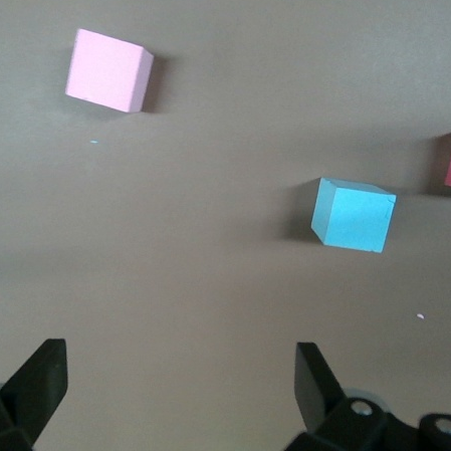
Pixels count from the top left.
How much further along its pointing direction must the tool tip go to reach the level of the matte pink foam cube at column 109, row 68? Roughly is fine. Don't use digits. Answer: twenty centimetres
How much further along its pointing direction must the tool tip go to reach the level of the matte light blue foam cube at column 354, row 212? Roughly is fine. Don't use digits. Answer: twenty-two centimetres
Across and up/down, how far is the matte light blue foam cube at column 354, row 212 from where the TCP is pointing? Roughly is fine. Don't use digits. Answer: right: fifteen centimetres, up: four centimetres
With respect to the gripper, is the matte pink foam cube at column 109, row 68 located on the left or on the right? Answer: left
